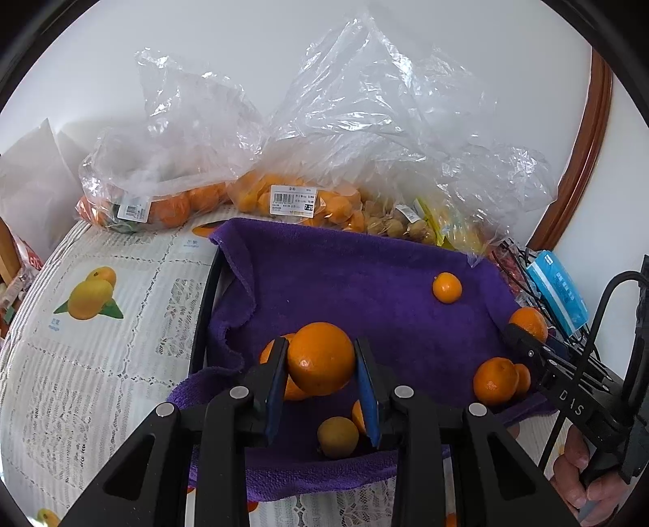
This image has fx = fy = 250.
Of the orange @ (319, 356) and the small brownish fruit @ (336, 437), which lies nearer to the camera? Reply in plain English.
The orange is the nearer one.

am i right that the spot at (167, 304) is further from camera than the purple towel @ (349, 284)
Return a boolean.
false

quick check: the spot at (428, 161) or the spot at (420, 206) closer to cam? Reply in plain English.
the spot at (428, 161)

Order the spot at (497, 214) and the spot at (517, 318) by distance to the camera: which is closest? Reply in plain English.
It's the spot at (517, 318).

